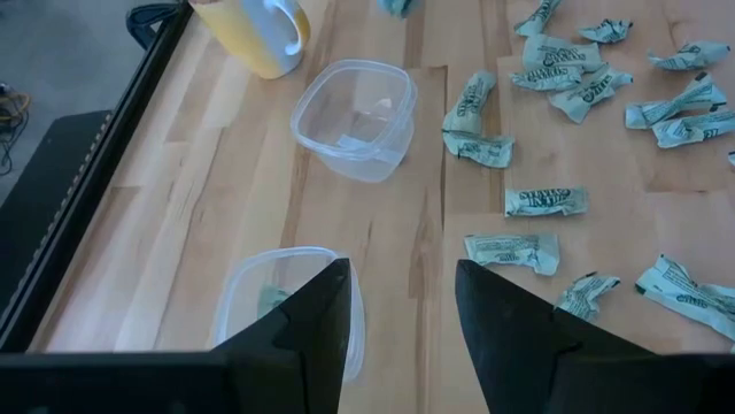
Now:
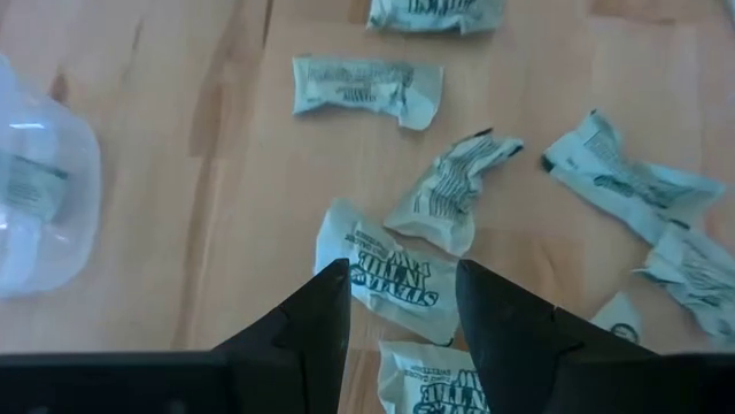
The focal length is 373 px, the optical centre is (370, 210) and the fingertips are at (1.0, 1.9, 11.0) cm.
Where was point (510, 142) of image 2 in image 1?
[610, 278]
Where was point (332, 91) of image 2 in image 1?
[492, 256]
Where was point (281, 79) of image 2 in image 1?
[458, 251]
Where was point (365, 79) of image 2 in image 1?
[511, 248]
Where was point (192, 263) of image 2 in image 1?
[420, 365]
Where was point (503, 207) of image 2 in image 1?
[618, 320]
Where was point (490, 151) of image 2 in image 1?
[599, 285]
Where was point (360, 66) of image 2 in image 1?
[506, 240]
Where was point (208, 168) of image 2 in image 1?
[421, 306]
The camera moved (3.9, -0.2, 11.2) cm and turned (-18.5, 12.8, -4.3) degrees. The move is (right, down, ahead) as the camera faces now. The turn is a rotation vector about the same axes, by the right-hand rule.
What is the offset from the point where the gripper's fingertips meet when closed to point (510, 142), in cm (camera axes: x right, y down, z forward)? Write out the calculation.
Match in image 1: (610, 278)
Lens distortion: small, but the parallax is too slight for a reliable depth
Estimated depth ≈ 13.0 cm
Right of the camera = (x - centre x) × depth / focal length = (510 - 370) × 13.0 / 373 = 4.9 cm
Down from the camera = (y - centre y) × depth / focal length = (142 - 210) × 13.0 / 373 = -2.4 cm
Offset = (right, down, depth) - fingertips = (4.9, -2.4, 13.0) - (1.0, 1.9, 11.0) = (3.9, -4.3, 2.0) cm
Is that point where the fingertips would close? no
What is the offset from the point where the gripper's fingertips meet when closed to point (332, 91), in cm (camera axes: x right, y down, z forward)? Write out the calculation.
Match in image 1: (492, 256)
Lens distortion: small
With the camera's turn undone = (492, 256) rotated by (18.5, -12.8, 4.3) degrees = (406, 140)
Shift in x = 406 - 332 = 74 px
Pixels from centre = 406 - 370 = 36 px
Depth = (focal length × move right - pixels from centre × move ahead) / shift = (373 × 3.9 - 36 × 11.2) / 74 = (1454.7 - 403.2) / 74 = 1051.5 / 74 = 14.2 cm
Right of the camera = (x - centre x) × depth / focal length = (332 - 370) × 14.2 / 373 = -1.4 cm
Down from the camera = (y - centre y) × depth / focal length = (91 - 210) × 14.2 / 373 = -4.5 cm
Offset = (right, down, depth) - fingertips = (-1.4, -4.5, 14.2) - (1.0, 1.9, 11.0) = (-2.4, -6.4, 3.2) cm
Is that point where the fingertips would close? no
